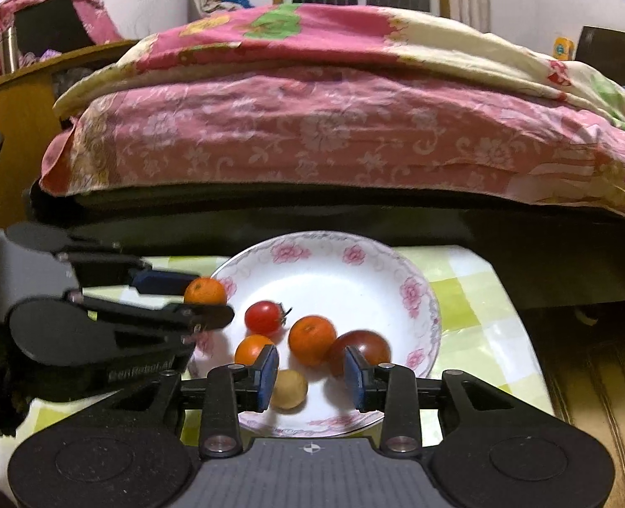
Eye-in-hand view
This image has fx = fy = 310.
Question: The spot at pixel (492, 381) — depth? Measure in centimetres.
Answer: It's roughly 18.3cm from the lens.

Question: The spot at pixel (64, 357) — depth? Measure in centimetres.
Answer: It's roughly 7.8cm from the lens.

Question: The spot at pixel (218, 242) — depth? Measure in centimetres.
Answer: It's roughly 31.2cm from the lens.

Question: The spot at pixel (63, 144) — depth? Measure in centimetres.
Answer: It's roughly 27.3cm from the lens.

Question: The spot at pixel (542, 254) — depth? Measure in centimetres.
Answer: It's roughly 29.6cm from the lens.

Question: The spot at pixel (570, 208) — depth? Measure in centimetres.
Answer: It's roughly 26.8cm from the lens.

